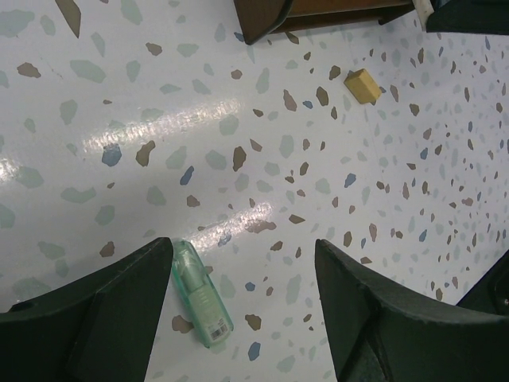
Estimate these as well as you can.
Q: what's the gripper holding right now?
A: nothing
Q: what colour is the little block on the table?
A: yellowish orange
Q: I'm curious how long the pale green tube located at [203, 295] is. Roughly is fine. Tell me briefly.
A: 84 mm or so.
Q: Could you tell me whether the pale green tube located at [203, 295] would fit into a gap 10 mm wide?
A: No.
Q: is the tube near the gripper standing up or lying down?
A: it's lying on its side on the speckled surface.
Q: Could you estimate how far the pale green tube located at [203, 295] is from the camera? Roughly is fine. Answer in a sentence.
A: I'd say 228 mm.
